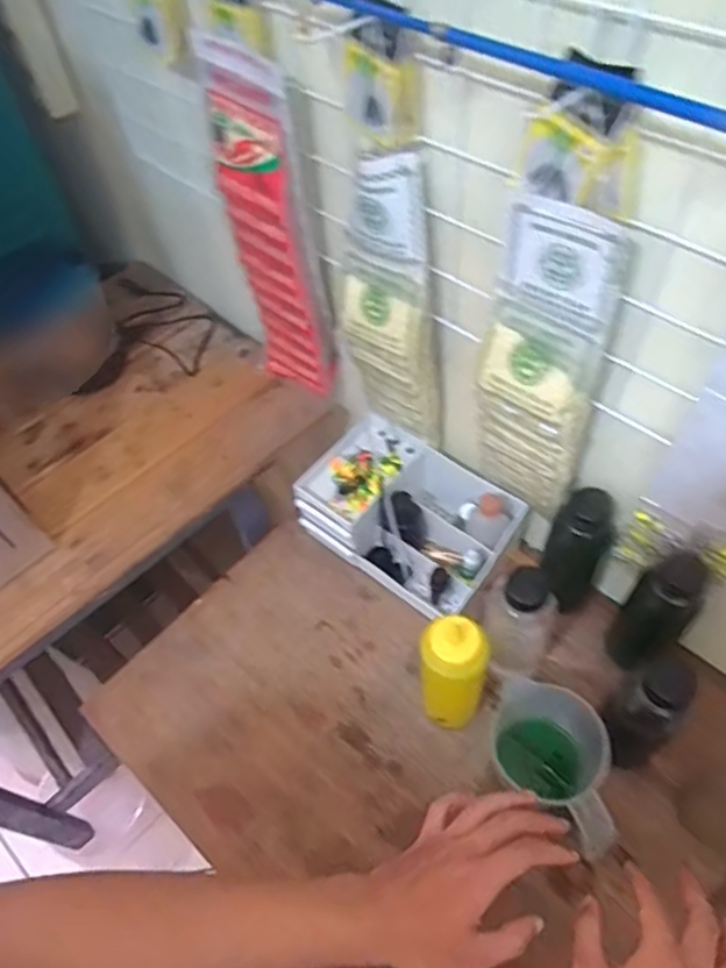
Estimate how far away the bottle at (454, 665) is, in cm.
65.0
